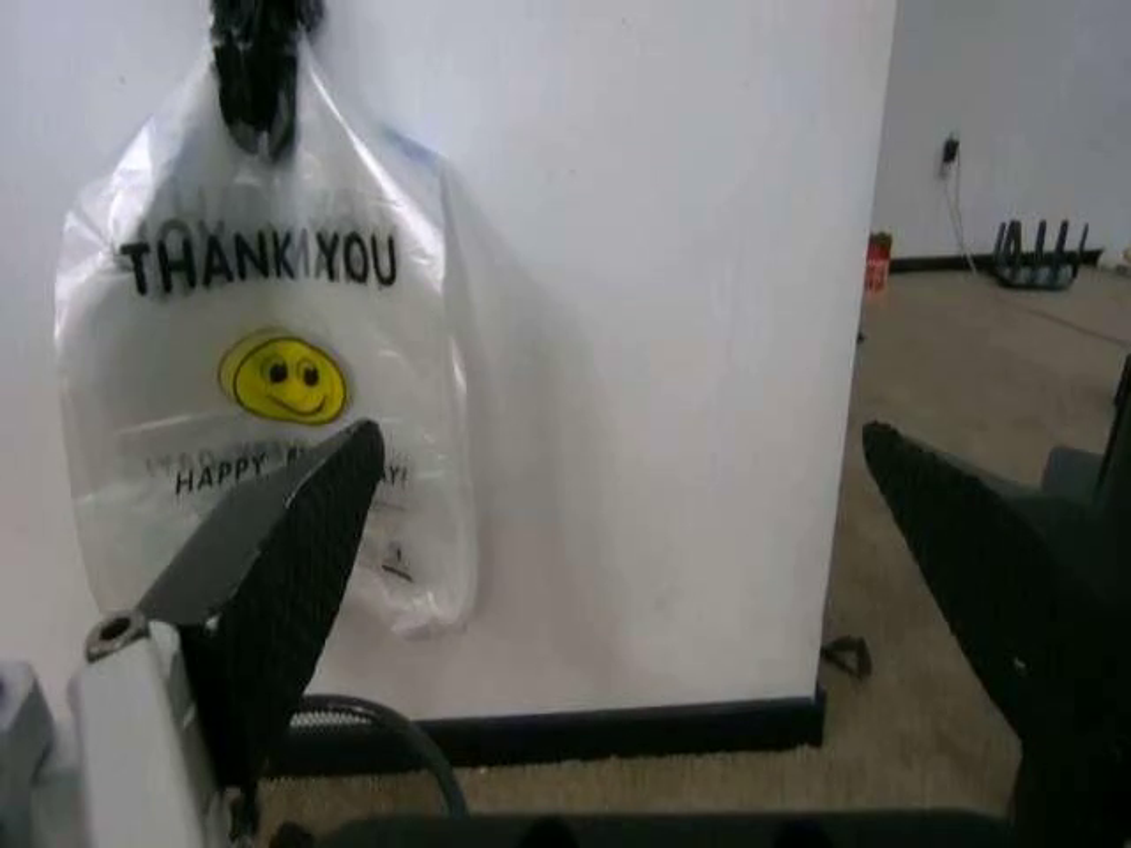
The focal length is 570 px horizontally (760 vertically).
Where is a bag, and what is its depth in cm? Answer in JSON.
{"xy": [265, 354], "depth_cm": 49.7}
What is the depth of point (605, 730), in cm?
64.0
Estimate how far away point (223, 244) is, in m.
0.459
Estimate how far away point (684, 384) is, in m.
0.540
